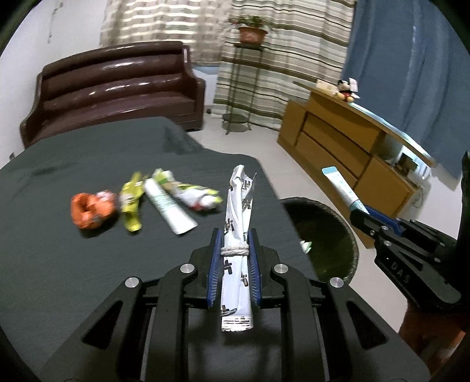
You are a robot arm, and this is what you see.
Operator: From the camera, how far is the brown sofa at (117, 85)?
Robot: about 1.330 metres
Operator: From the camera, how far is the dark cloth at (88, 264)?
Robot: about 0.127 metres
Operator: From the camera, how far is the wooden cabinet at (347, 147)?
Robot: about 0.983 metres
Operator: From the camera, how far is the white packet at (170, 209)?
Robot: about 0.196 metres
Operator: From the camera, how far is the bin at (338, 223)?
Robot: about 0.373 metres
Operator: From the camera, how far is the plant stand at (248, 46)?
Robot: about 1.298 metres
